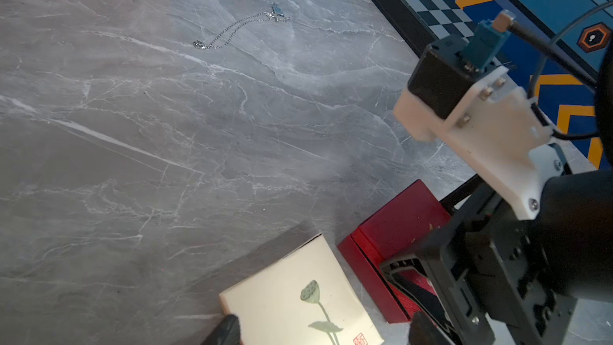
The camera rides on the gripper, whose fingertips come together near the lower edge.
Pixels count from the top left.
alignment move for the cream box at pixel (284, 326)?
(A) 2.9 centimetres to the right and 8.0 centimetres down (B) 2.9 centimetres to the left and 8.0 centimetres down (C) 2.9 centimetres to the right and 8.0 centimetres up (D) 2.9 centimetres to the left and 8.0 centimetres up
B

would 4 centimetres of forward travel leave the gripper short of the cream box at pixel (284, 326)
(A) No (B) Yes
B

